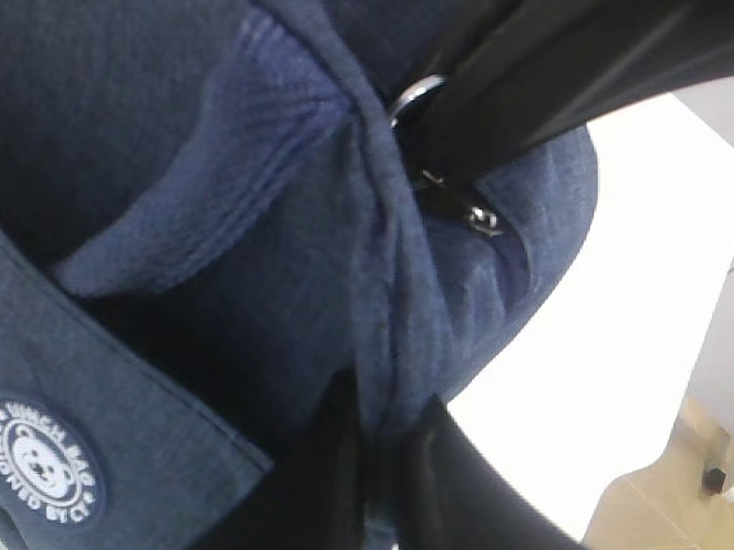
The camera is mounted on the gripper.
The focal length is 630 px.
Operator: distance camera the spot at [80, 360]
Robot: 13.3 centimetres.
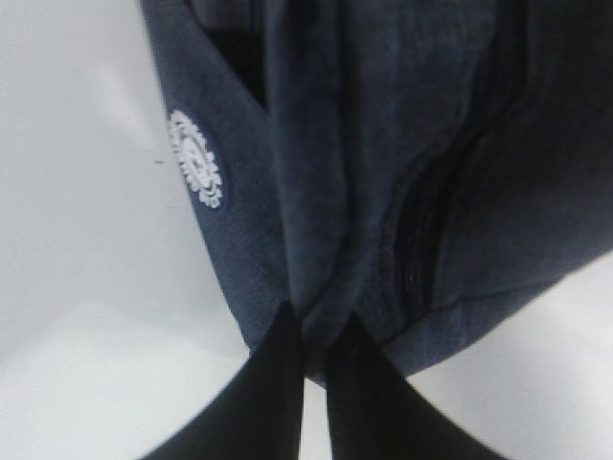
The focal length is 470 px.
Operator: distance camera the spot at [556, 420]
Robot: 20.3 centimetres.
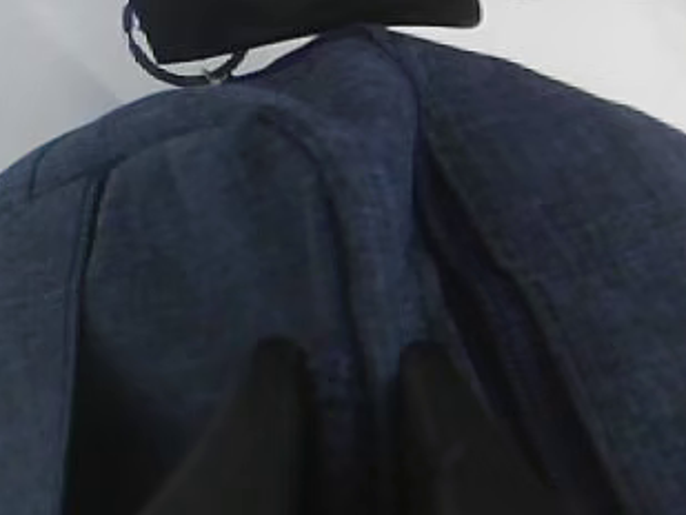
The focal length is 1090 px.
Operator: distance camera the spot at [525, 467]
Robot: 9.4 centimetres.
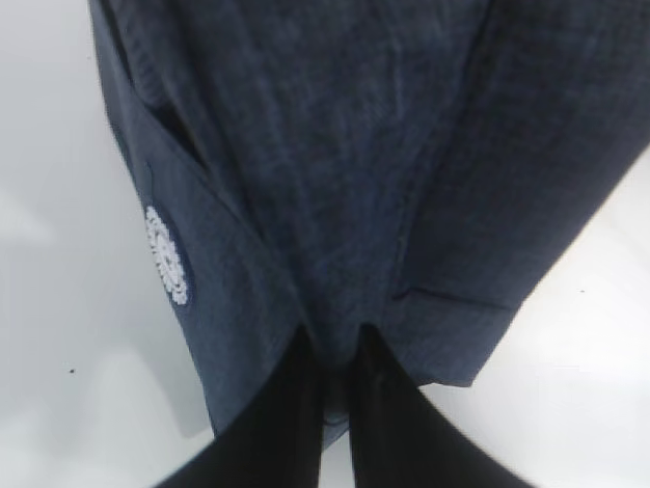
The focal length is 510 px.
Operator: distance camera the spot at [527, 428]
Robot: 26.2 centimetres.
